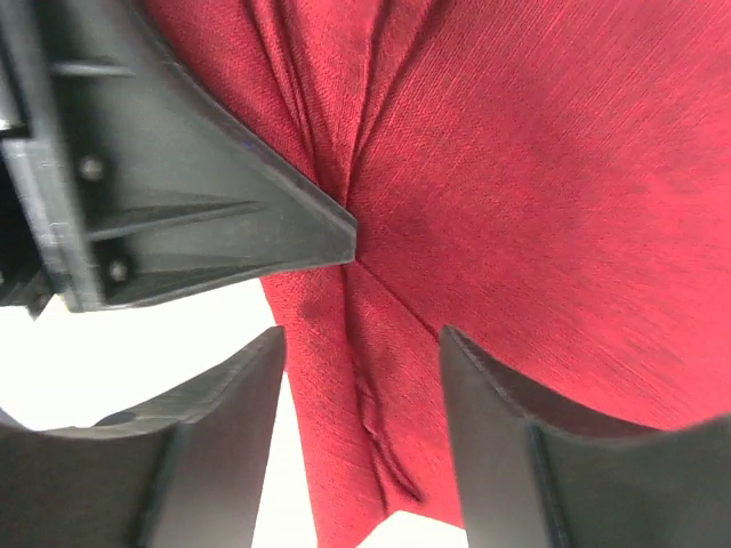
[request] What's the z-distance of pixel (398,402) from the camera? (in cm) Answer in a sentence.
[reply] The estimated depth of pixel (398,402) from the camera is 19.6 cm.
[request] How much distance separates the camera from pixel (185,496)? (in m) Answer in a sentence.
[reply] The distance from the camera to pixel (185,496) is 0.068 m.
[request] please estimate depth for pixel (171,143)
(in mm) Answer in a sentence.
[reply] Looking through the camera, pixel (171,143) is about 122 mm away.
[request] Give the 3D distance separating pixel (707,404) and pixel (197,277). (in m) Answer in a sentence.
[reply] Pixel (707,404) and pixel (197,277) are 0.174 m apart.
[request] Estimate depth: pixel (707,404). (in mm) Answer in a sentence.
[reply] Seen from the camera, pixel (707,404) lies at a depth of 151 mm.
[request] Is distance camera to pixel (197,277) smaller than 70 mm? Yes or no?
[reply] No.
